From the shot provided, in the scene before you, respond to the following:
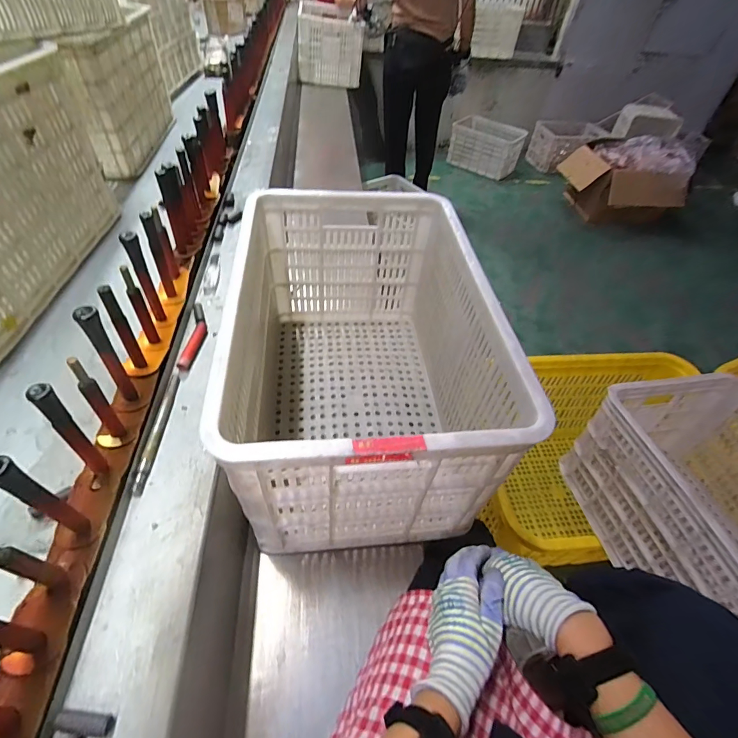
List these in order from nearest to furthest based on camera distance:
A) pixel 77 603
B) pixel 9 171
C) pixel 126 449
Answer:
pixel 77 603 → pixel 126 449 → pixel 9 171

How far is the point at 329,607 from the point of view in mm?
554

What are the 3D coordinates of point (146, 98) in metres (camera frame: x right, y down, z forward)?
(-0.624, -0.758, 1.100)

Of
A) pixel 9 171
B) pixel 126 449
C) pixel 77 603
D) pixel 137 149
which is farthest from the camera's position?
pixel 137 149

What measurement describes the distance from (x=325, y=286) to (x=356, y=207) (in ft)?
0.640

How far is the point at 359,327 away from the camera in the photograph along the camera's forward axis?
93.8cm

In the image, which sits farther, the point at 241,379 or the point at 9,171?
the point at 9,171

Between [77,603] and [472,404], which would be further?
[472,404]

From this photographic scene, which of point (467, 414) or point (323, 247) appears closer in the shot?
point (467, 414)

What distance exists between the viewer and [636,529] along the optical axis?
825 mm

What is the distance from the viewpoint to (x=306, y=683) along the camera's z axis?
1.643 feet

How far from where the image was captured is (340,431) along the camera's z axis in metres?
0.720

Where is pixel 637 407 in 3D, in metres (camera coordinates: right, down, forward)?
(0.645, 0.091, 0.942)

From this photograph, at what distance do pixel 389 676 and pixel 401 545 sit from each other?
0.201m

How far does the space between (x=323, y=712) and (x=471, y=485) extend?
13.24 inches

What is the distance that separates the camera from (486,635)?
39.7 centimetres

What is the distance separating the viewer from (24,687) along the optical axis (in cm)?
32.3

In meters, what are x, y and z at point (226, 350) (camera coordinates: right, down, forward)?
(-0.162, -0.021, 0.446)

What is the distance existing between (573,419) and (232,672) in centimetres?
150.3

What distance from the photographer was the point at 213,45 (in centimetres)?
183.5

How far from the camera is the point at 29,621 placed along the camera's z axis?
0.340 metres

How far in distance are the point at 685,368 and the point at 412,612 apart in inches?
52.73

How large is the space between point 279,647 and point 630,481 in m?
0.744
